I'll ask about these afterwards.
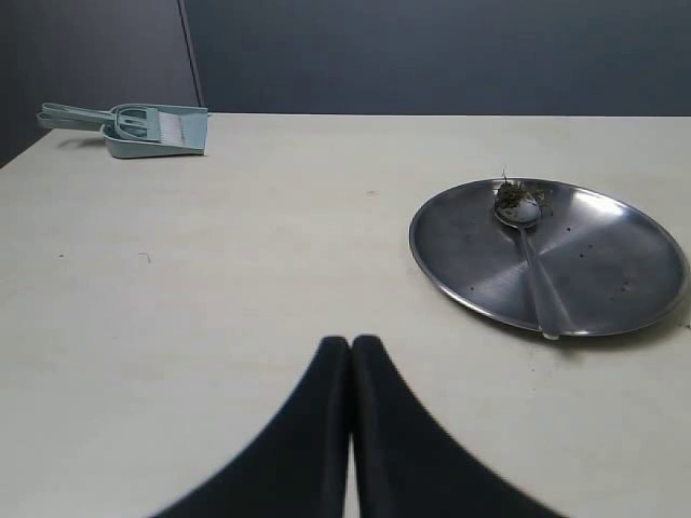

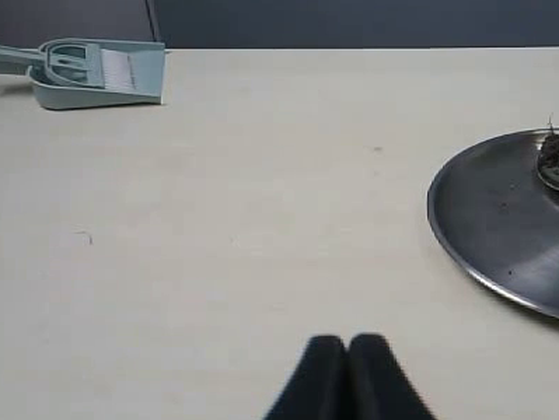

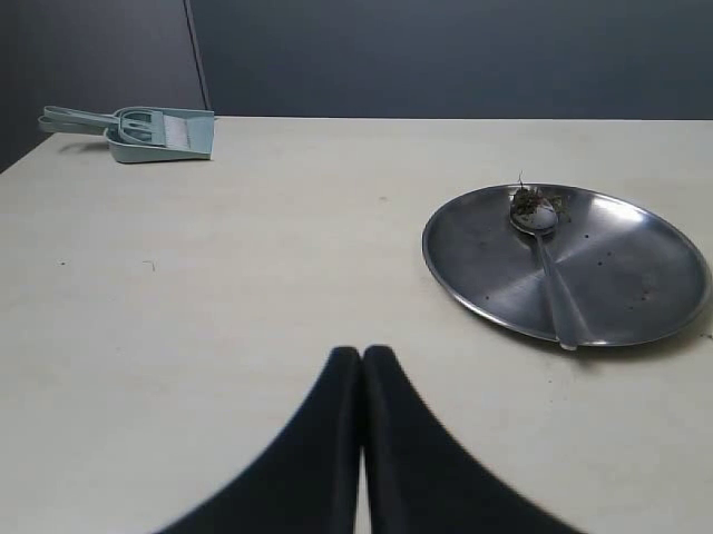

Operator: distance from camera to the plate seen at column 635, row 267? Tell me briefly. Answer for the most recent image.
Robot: 41.1 centimeters, roughly.
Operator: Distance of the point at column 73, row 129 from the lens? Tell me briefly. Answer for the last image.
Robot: 60.4 centimeters.
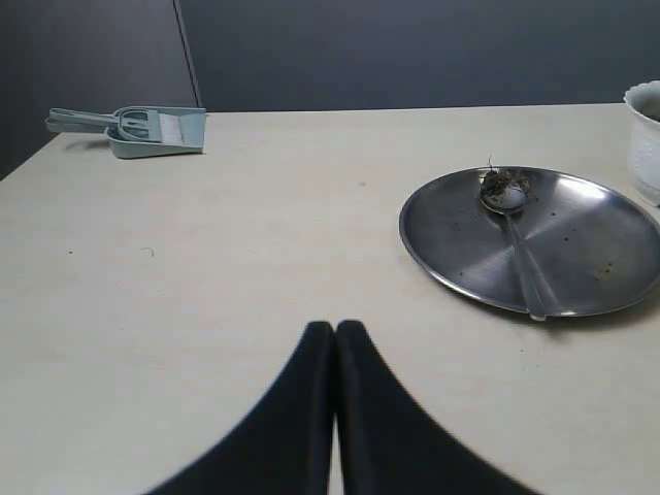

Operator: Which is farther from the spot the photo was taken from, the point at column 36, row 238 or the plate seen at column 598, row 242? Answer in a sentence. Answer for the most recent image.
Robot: The point at column 36, row 238, it's more distant.
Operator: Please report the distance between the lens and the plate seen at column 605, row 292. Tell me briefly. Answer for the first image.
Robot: 38.3 centimeters, roughly.
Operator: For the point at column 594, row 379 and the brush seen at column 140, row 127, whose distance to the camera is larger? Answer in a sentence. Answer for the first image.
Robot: The brush seen at column 140, row 127 lies farther out.
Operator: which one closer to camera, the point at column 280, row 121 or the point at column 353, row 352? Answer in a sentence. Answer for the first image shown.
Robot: That would be the point at column 353, row 352.
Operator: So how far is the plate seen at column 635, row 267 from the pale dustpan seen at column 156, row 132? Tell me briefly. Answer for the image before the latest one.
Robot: Best guess: 50.4 centimeters.
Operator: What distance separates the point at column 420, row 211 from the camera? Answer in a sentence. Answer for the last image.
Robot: It's 44.9 centimeters away.
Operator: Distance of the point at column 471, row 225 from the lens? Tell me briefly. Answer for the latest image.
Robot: 44.4 centimeters or so.
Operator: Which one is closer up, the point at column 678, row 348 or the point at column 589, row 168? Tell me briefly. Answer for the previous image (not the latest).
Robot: Closer: the point at column 678, row 348
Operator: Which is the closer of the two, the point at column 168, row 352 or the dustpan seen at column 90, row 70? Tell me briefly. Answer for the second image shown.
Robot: Looks like the point at column 168, row 352.
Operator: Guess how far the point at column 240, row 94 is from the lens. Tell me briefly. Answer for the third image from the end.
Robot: 61.4 centimeters or so.
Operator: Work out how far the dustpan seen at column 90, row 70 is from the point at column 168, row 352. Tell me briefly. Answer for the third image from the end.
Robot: Just about 35.8 centimeters.
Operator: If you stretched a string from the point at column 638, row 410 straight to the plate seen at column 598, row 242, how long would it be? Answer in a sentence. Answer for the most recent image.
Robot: It's about 15.2 centimeters.
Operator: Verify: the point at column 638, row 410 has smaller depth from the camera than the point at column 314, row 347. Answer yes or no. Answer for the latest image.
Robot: No
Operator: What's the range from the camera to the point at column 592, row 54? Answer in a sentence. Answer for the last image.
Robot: The point at column 592, row 54 sits about 85.5 centimeters away.
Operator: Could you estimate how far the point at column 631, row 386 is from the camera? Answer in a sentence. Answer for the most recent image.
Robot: I'd estimate 30.5 centimeters.
